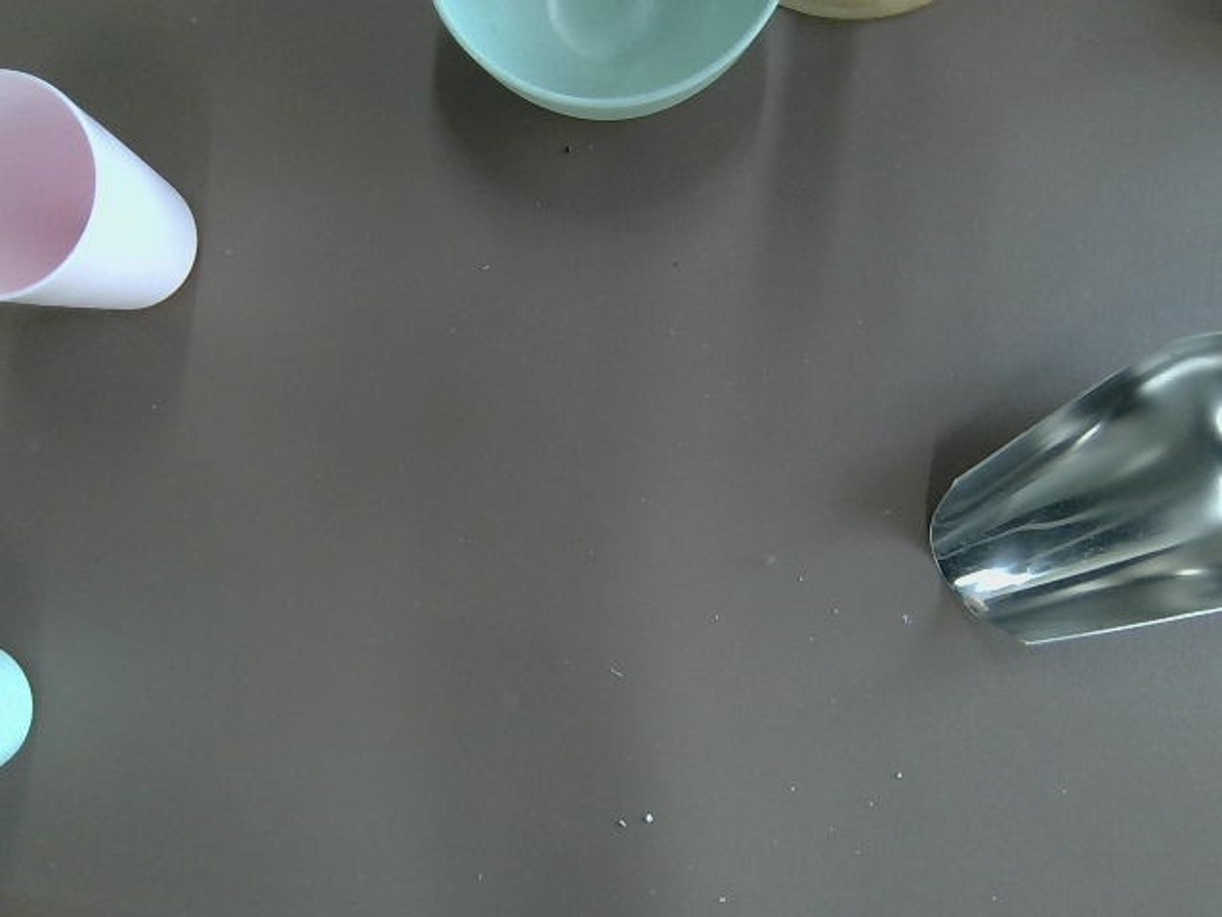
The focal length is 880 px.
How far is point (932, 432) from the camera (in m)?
0.355
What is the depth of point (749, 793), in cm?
35.9
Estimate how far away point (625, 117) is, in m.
0.326
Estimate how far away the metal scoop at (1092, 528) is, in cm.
33.8
